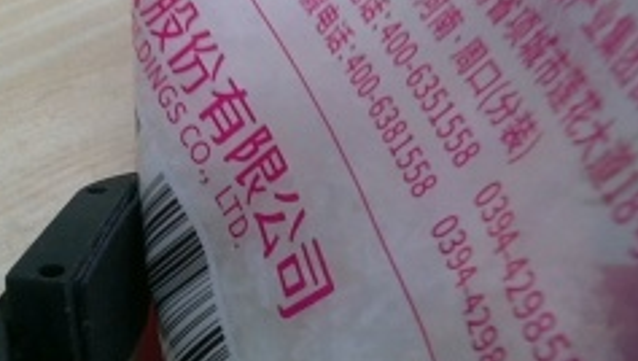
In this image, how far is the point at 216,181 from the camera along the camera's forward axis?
0.246ft

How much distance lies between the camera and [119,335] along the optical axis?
7.9 centimetres

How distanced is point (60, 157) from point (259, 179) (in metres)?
0.07

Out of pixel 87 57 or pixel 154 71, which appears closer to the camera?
pixel 154 71

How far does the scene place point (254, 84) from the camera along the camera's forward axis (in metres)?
0.07

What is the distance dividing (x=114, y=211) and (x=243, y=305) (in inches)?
1.06

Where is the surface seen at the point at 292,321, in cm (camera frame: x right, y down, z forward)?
(-0.3, 1.6, 6.7)

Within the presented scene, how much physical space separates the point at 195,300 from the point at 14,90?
3.35 inches

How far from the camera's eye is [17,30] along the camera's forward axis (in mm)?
141

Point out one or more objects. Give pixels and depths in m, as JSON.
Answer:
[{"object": "packet", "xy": [453, 206], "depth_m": 0.058}]

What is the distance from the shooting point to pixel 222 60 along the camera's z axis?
0.07m

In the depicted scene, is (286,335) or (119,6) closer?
(286,335)

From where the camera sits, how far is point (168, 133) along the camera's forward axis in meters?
0.08

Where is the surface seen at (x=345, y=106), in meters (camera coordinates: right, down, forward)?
(0.003, -0.008, 0.066)

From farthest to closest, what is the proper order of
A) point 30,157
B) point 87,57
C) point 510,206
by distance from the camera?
point 87,57 → point 30,157 → point 510,206

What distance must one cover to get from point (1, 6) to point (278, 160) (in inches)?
4.51

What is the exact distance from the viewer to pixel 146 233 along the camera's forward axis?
0.09 metres

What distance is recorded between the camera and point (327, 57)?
6.8 cm
